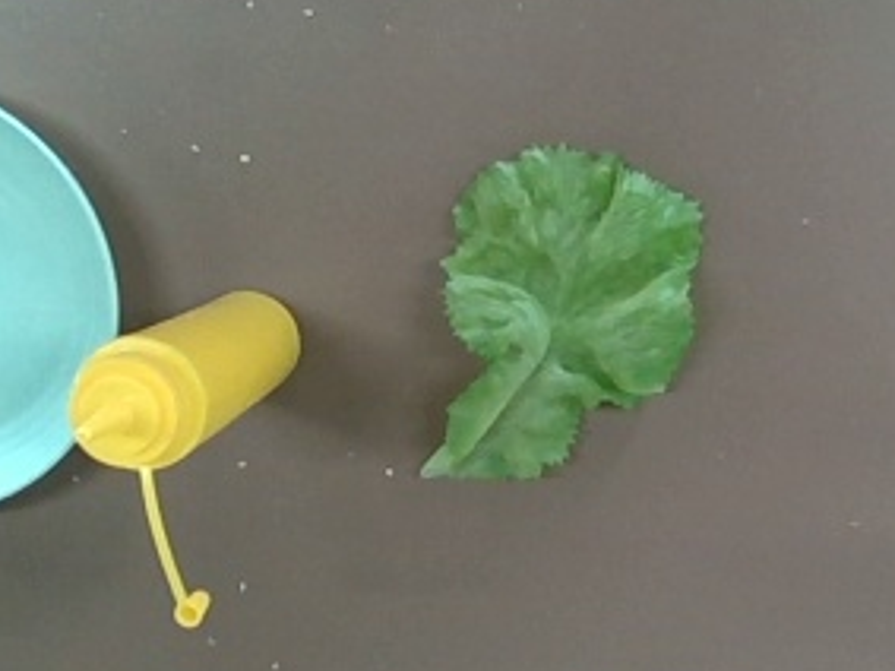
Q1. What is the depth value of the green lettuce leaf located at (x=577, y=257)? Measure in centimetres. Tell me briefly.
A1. 54.6 cm.

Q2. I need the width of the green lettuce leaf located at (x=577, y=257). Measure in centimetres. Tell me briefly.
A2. Close to 11.1 cm.

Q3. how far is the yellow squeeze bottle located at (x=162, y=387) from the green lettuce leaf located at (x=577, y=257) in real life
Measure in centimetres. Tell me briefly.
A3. That's roughly 19.8 cm.

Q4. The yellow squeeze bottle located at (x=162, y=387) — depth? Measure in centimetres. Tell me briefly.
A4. Depth: 41.1 cm.

